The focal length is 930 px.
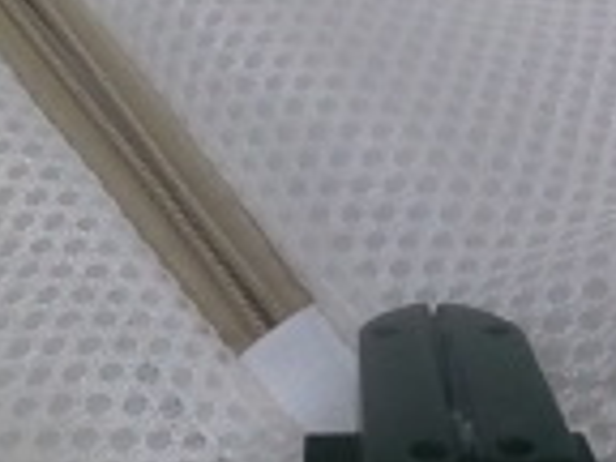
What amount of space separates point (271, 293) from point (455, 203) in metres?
0.027

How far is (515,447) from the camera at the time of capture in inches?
2.81

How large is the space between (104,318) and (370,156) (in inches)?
1.86

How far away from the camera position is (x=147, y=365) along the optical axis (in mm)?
93

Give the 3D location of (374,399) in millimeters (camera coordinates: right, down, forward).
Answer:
(6, 15, 79)

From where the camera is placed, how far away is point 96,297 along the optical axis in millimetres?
98

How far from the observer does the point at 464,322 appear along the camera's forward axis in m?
0.090

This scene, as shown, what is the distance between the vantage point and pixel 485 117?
13.4cm

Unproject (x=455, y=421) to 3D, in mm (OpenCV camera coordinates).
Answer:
(12, 16, 75)

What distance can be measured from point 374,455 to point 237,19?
3.82 inches

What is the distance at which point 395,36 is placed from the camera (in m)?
0.150

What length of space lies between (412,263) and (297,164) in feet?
0.103

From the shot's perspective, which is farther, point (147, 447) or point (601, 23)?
point (601, 23)

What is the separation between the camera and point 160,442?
0.088 metres

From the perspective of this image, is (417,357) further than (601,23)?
No

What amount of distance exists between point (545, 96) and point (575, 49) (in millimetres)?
14

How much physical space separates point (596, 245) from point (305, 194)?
4.1 centimetres

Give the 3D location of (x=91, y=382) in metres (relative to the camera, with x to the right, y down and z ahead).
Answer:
(-0.021, 0.015, 0.092)

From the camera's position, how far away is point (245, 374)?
0.094 meters

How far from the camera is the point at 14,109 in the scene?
0.394 ft

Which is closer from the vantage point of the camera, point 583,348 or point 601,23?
point 583,348
